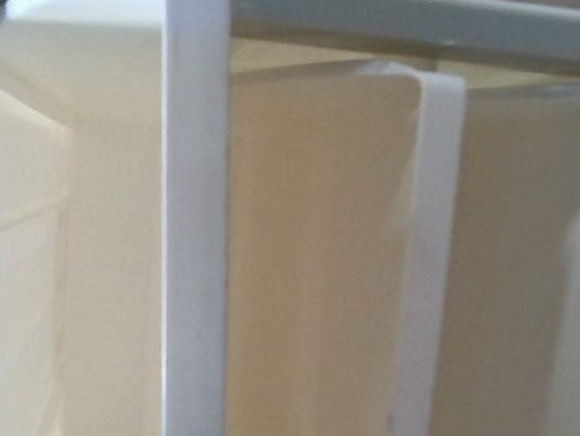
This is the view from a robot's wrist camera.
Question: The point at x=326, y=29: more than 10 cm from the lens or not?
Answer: yep

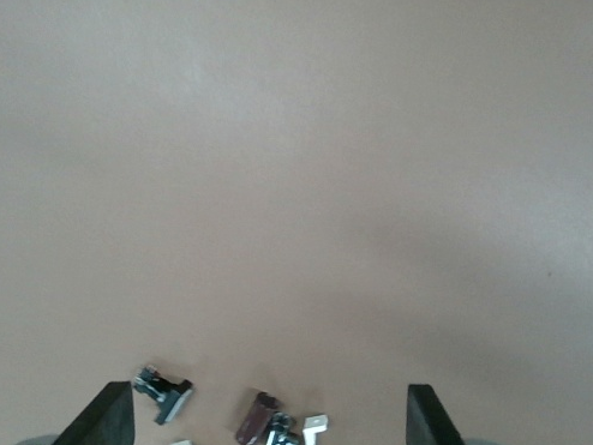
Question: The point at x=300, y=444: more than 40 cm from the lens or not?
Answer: yep

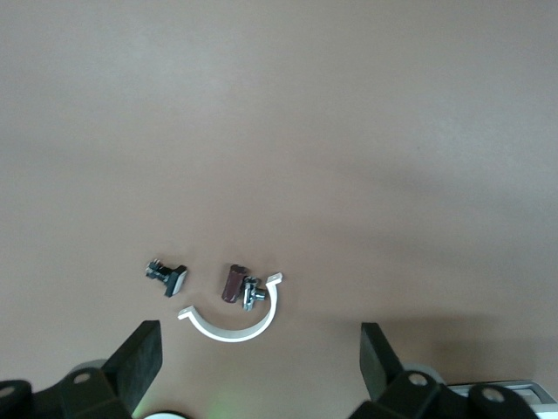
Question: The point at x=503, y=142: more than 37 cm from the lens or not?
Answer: yep

